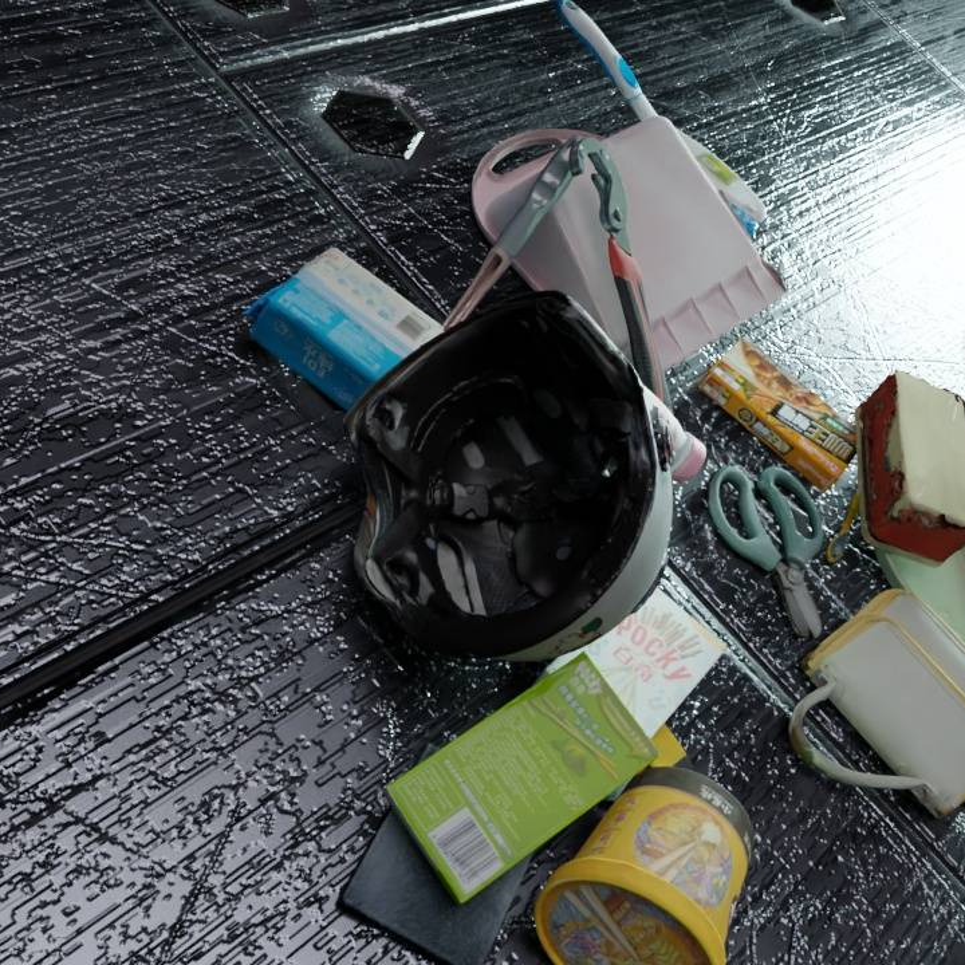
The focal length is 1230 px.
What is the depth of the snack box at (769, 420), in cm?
113.7
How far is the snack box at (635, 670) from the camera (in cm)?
88.2
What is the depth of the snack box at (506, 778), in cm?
77.5
